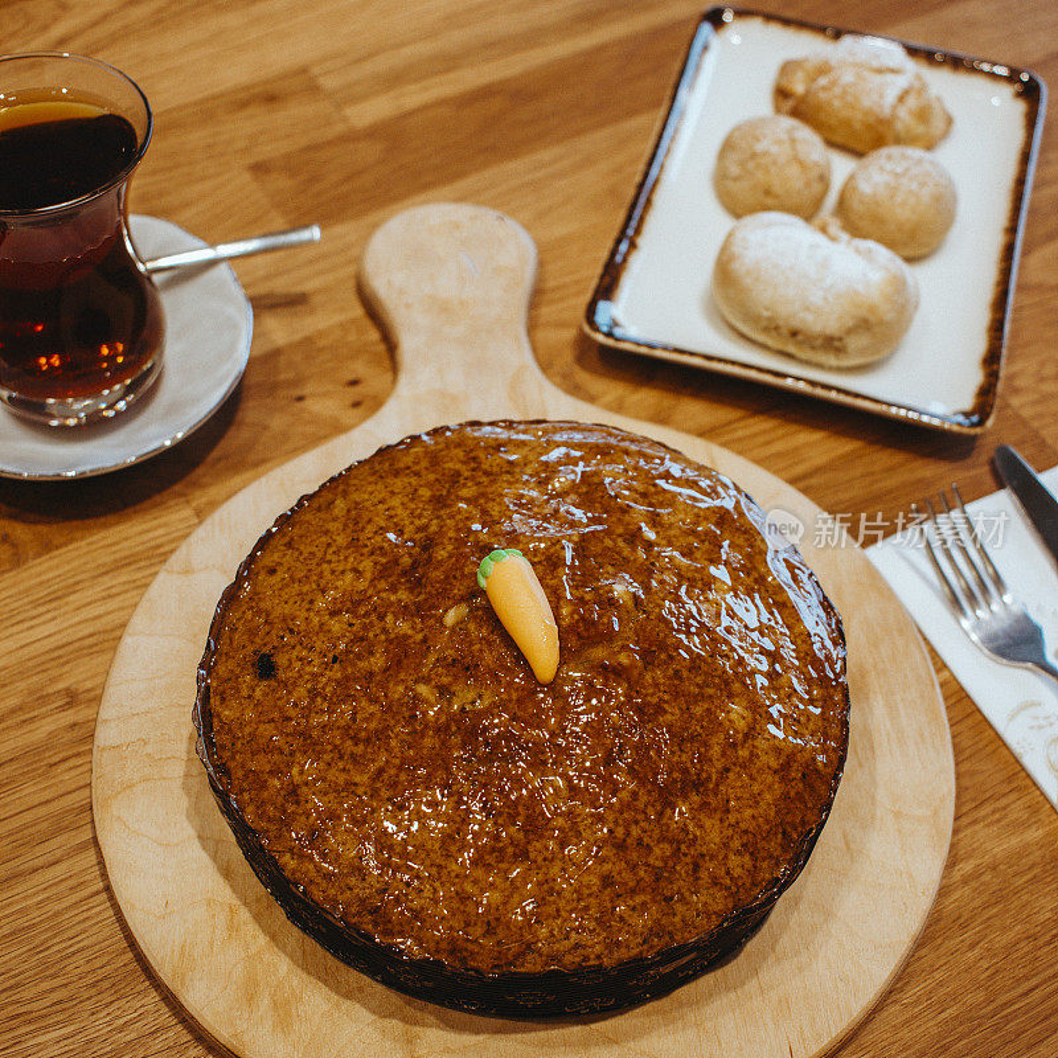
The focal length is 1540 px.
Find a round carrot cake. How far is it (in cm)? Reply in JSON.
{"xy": [501, 755], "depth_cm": 47.4}
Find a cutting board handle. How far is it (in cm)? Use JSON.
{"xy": [456, 308], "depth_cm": 63.1}
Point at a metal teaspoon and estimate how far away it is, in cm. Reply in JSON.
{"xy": [236, 249], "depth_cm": 62.7}
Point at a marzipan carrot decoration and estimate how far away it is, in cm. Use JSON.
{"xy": [521, 609], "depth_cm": 47.9}
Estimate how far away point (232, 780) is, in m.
0.48
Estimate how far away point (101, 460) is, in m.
0.57
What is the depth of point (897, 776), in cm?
52.8
